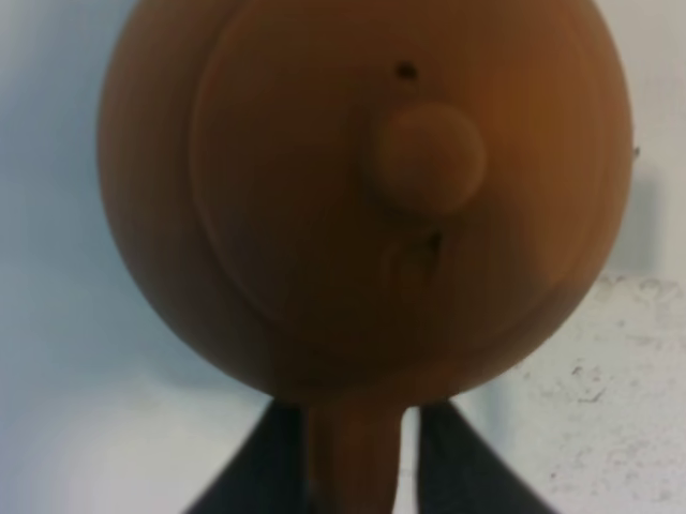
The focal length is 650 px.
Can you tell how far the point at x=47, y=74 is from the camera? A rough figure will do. Approximately 15 cm
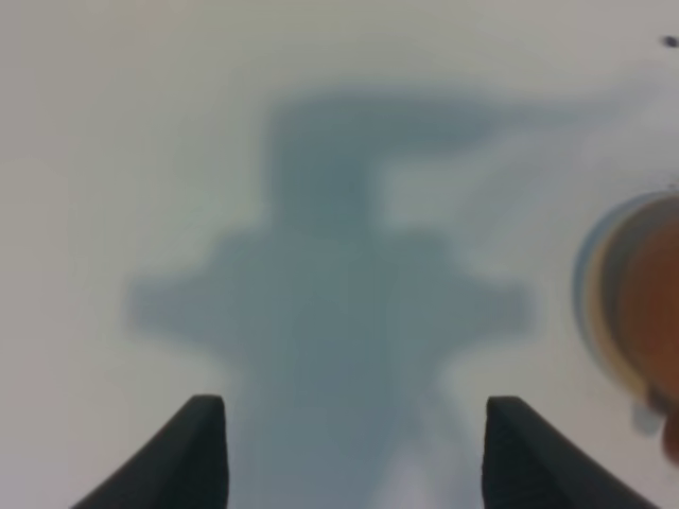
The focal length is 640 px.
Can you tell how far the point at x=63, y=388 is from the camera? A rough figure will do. Approximately 31 cm
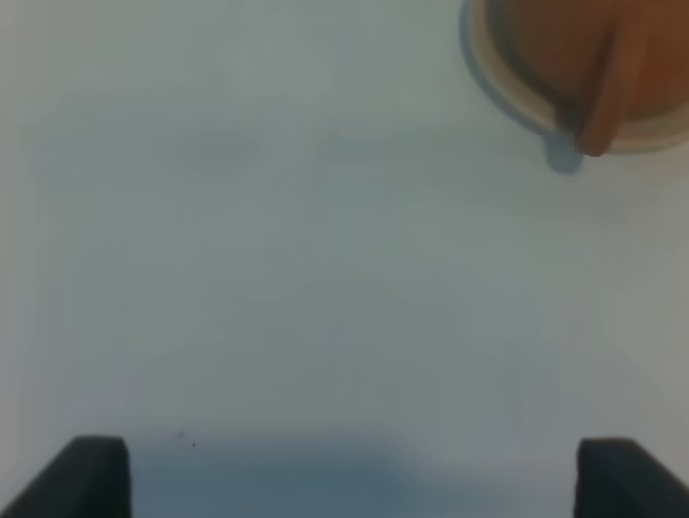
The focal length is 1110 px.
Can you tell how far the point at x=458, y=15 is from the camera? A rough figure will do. Approximately 42 cm
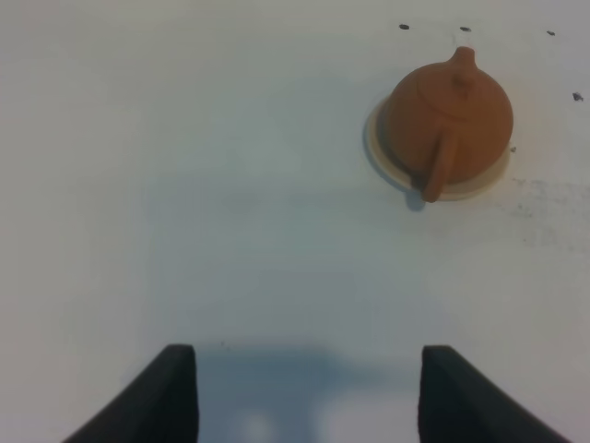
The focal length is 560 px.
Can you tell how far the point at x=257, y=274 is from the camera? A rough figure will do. Approximately 36 cm
